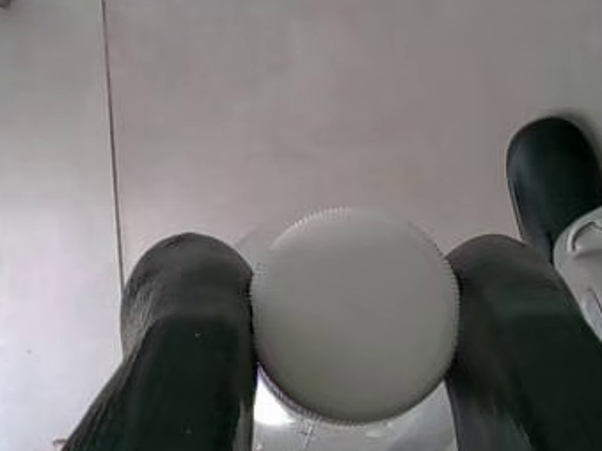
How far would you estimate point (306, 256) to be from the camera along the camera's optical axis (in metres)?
0.09

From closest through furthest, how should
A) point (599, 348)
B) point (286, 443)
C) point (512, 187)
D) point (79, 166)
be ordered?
point (599, 348) < point (286, 443) < point (512, 187) < point (79, 166)

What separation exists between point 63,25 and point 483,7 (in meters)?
0.39

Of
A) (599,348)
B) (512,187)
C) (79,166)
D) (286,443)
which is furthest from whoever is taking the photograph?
(79,166)

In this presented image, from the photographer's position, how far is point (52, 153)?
27.91 inches

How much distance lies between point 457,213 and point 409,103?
10.4 centimetres

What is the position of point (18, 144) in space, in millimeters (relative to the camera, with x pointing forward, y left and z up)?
(715, 281, 80)

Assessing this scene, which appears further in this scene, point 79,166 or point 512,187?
point 79,166

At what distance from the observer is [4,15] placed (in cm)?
69.1

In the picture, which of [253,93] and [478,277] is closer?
[478,277]

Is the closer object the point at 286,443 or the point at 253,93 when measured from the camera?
the point at 286,443

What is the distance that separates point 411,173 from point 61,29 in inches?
14.00

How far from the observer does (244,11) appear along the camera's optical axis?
0.64 m

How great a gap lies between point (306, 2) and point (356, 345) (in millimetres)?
582

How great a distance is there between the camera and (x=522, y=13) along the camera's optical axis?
591mm

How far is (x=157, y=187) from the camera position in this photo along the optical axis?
69.1 centimetres

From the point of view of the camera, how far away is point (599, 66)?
58.5 cm

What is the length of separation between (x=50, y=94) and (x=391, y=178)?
33.9 centimetres

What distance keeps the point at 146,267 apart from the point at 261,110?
0.57 metres

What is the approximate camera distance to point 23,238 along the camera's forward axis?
2.406ft

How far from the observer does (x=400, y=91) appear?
0.62m

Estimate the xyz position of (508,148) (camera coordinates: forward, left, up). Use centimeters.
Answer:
(61.1, -17.7, 6.6)

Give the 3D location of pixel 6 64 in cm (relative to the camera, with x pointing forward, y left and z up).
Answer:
(70.1, 28.7, 15.6)
